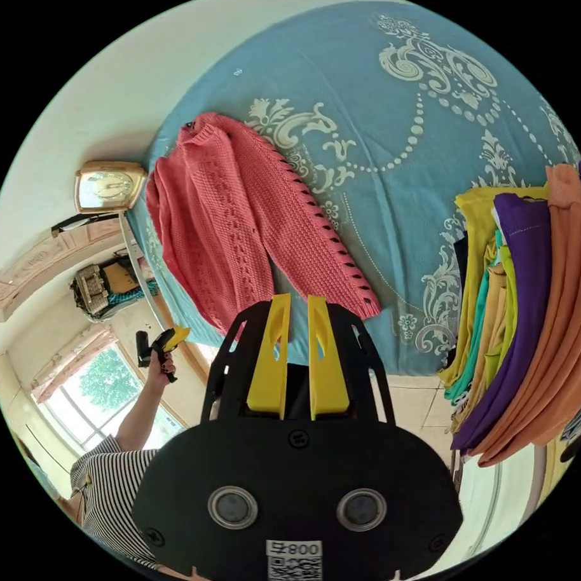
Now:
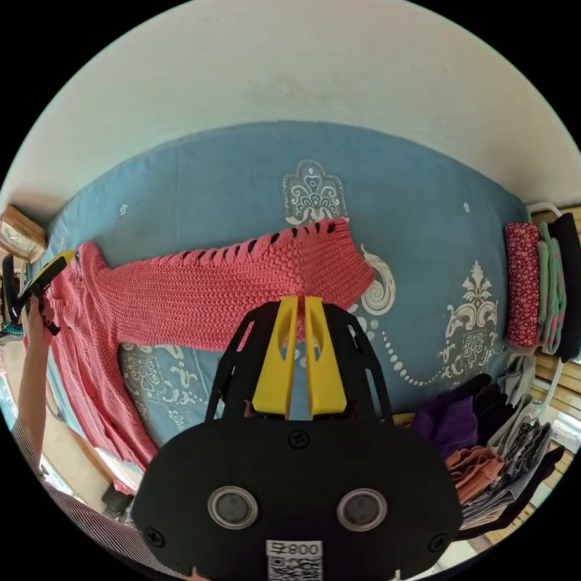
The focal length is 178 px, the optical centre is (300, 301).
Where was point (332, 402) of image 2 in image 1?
on the gripper
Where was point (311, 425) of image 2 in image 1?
on the gripper
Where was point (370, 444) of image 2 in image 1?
on the gripper
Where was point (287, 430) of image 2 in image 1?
on the gripper
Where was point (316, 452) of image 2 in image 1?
on the gripper
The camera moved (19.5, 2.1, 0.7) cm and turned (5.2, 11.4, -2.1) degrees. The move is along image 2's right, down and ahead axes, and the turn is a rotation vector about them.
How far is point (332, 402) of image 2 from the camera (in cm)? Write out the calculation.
Match in image 1: it moves with the camera, so can't triangulate
Depth by eye ≈ 6.1 cm
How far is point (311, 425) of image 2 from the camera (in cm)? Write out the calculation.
Match in image 1: it moves with the camera, so can't triangulate
Depth by eye ≈ 4.8 cm
